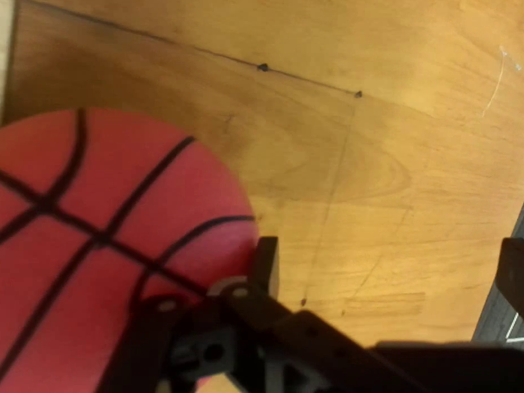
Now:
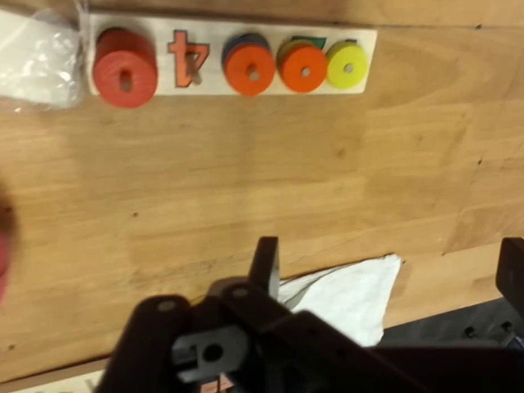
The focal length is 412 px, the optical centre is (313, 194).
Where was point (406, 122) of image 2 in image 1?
hidden
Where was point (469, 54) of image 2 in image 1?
[256, 113]
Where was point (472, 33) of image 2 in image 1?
[253, 77]
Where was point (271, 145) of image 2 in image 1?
out of view
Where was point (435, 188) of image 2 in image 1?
hidden
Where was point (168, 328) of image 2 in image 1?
on the gripper
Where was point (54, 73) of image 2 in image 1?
out of view
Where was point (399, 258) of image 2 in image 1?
out of view
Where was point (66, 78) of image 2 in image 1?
out of view
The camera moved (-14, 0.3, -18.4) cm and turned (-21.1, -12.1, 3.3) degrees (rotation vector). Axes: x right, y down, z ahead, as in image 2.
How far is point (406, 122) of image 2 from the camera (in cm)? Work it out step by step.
Match in image 1: hidden, so can't triangulate
Depth ≈ 41.5 cm
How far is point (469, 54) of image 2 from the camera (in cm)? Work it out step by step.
Match in image 1: (256, 113)
Lens distortion: small
Without the rotation = (256, 113) rotated by (21.1, 12.1, -3.3) degrees = (332, -63)
Parallax in x = 332 − 469 = -137 px
Pixels from centre = 332 − 313 = 19 px
Depth = (focal length × move right − pixels from centre × move ahead) / parallax = (412 × (-14) − 19 × (-18.4)) / (-137) = (-5768 − (-349.6)) / (-137) = -5418.4 / (-137) = 39.6 cm
